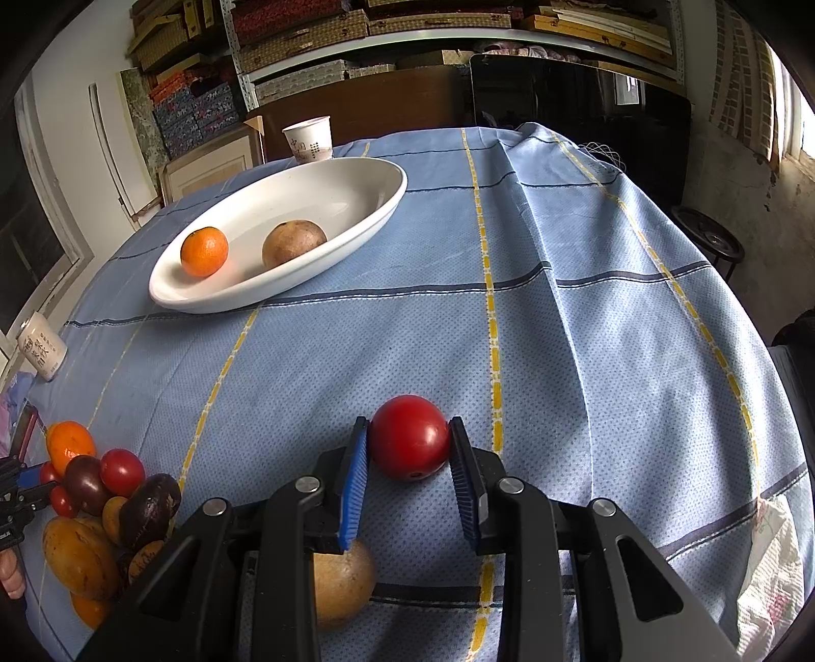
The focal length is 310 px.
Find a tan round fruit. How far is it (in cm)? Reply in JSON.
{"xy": [290, 240], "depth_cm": 18.1}
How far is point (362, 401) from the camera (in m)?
0.147
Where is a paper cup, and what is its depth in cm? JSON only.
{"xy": [309, 139], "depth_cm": 35.9}
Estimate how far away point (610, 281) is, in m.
0.170
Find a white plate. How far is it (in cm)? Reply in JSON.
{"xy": [349, 196], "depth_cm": 29.5}
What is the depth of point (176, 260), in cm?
24.8
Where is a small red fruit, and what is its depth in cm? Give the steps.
Pixel: (408, 435)
Edge pixels: (408, 394), (408, 480)
Size in the image = 480 − 394 = 86 px
Physical size ≈ 3.2 cm
Distance from the camera = focal length × physical size / size in the image = 310 × 3.2 / 86 = 11.5 cm
